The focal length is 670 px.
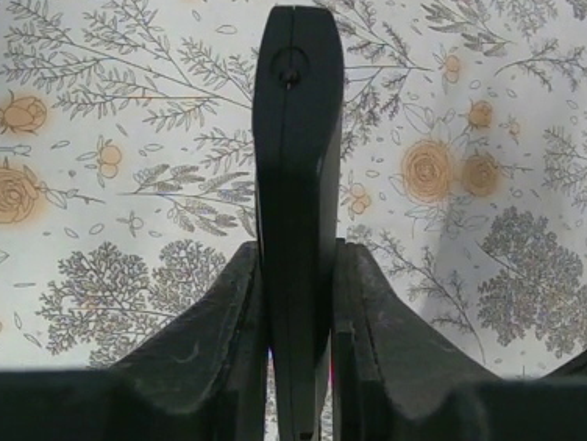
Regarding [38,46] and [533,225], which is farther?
[533,225]

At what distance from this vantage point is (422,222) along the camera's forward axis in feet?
1.360

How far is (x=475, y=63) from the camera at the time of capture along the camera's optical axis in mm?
428

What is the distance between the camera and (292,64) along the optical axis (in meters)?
0.104

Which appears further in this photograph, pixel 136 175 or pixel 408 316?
pixel 136 175

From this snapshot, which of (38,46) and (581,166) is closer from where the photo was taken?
(38,46)

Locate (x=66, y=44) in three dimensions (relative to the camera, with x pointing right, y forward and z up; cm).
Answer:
(-11.2, 33.0, 8.7)

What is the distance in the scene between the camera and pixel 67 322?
1.099 feet

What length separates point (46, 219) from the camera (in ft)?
1.080

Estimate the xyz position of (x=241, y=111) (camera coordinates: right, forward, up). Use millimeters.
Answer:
(-28, 366, 60)

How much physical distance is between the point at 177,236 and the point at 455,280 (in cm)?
18.0

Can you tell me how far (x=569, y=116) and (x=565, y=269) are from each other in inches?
4.22

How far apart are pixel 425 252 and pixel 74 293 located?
0.675ft

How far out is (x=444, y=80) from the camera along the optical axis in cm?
41.9

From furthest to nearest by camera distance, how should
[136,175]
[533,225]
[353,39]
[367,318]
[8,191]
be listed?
[533,225] → [353,39] → [136,175] → [8,191] → [367,318]

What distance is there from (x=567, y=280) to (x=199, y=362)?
0.431 metres

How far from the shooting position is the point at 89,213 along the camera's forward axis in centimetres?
33.7

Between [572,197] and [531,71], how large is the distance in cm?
9.3

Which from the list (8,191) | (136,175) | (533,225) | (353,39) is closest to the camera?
(8,191)

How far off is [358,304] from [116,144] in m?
0.261

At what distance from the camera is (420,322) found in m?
0.097

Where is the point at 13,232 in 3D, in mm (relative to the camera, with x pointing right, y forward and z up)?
(-132, 324, -5)

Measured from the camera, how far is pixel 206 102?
35.8 cm
